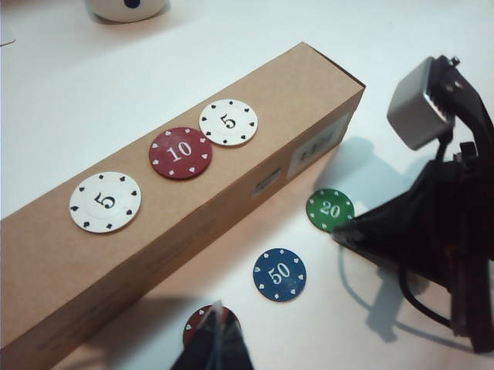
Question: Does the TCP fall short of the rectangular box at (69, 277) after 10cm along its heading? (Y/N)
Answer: N

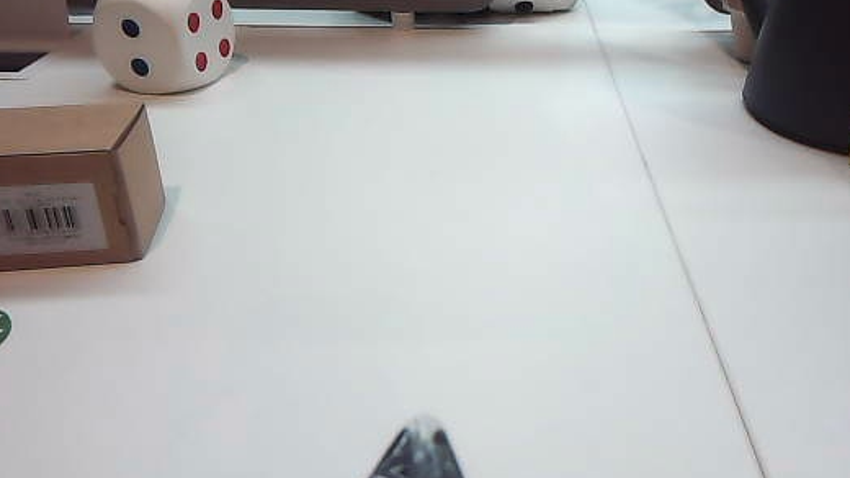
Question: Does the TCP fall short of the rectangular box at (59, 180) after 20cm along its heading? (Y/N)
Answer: Y

